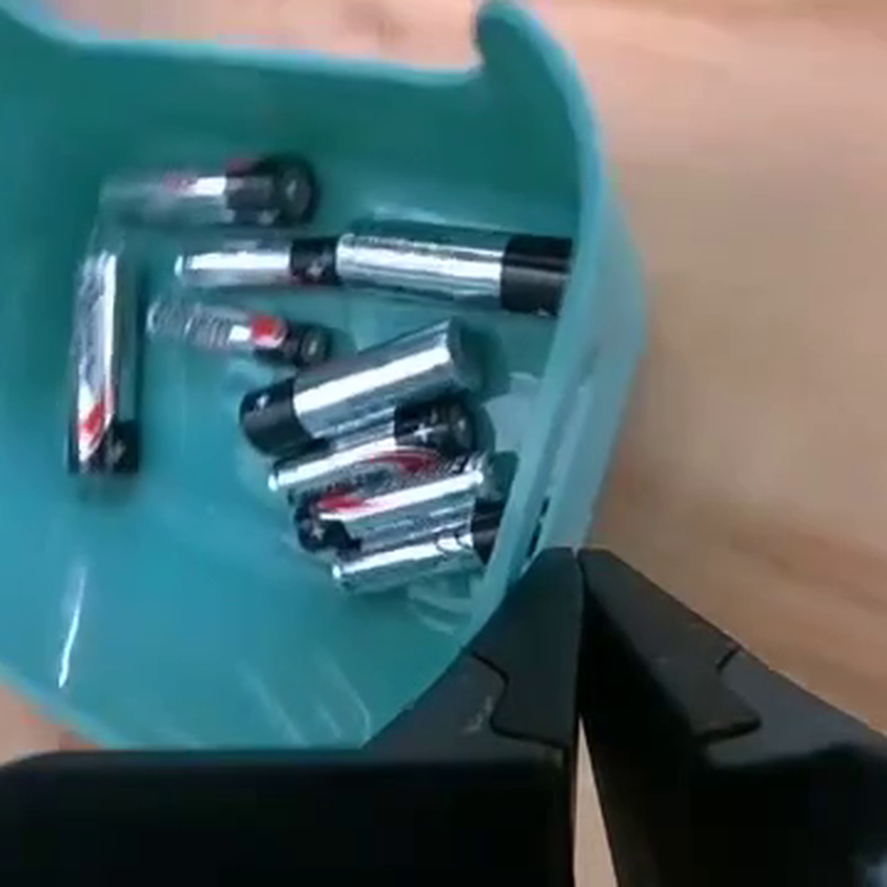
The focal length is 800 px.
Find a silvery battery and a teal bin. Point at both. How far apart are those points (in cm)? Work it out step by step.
Silvery battery: at (341, 395), depth: about 15.9 cm
Teal bin: at (144, 604), depth: about 17.5 cm
Gap in the image plane: about 6.5 cm
Depth gap = 17.5 - 15.9 = 1.6 cm
Total distance = sqrt(gap in the image plane^2 + depth gap^2) = sqrt(6.5^2 + 1.6^2) = 6.7 cm
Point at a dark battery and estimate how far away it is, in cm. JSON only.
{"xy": [363, 459], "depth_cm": 16.0}
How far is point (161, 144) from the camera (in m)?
0.17
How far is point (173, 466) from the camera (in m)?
0.18
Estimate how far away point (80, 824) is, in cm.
3.5
